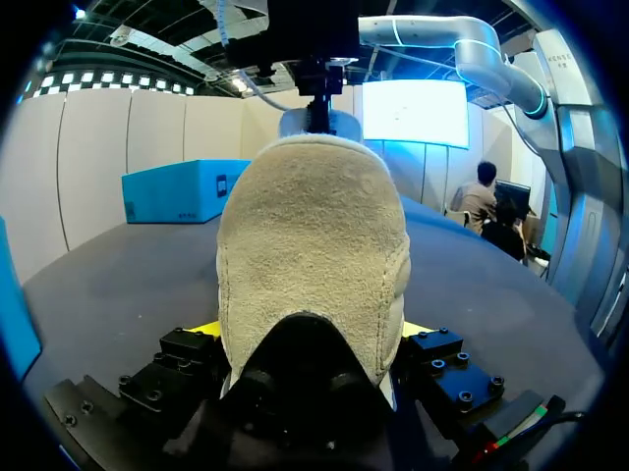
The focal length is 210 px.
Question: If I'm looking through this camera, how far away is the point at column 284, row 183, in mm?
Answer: 75 millimeters

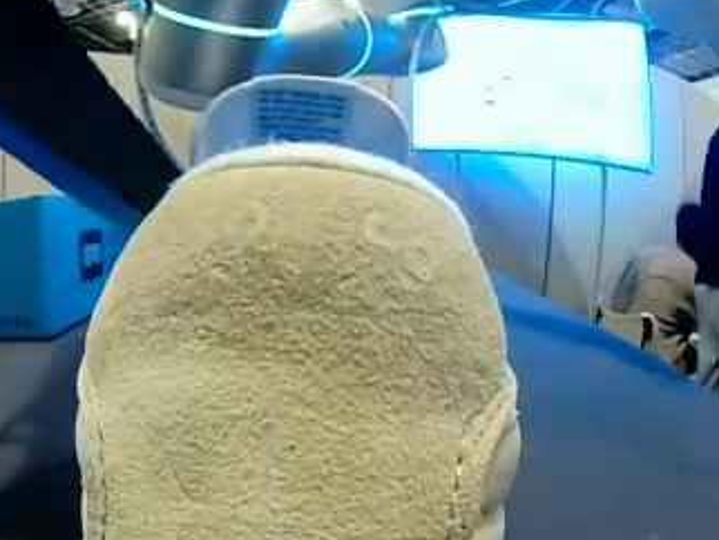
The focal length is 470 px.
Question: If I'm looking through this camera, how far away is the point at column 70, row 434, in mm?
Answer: 210 millimeters

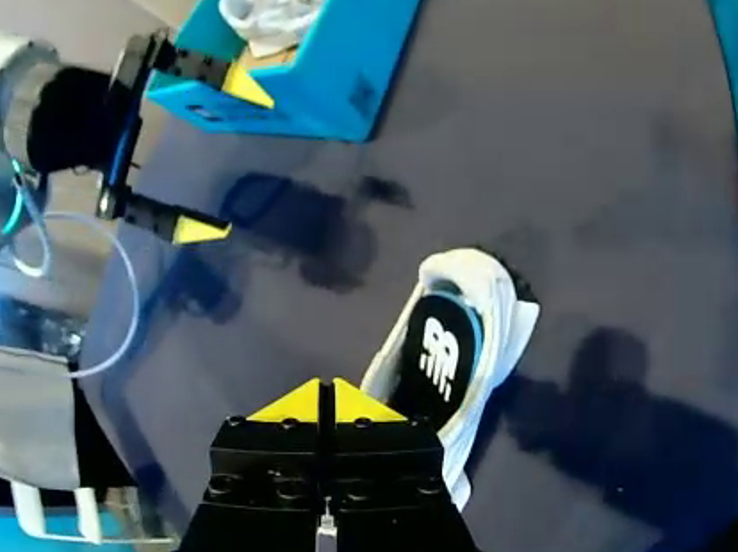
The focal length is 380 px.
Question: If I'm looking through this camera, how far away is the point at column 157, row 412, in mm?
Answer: 501 millimeters

